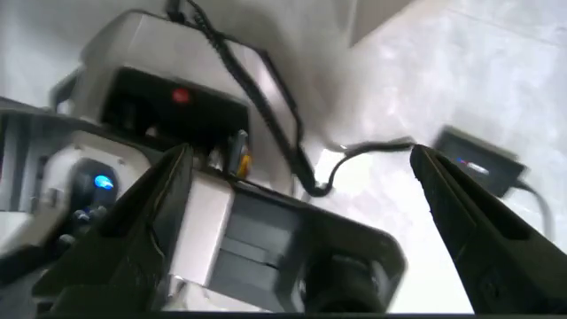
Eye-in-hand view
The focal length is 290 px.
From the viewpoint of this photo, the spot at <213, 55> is 48.1cm away.
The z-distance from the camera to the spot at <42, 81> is 83.2cm.
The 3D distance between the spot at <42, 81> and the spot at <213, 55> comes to 67.8cm.
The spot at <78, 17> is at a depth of 74.9cm.
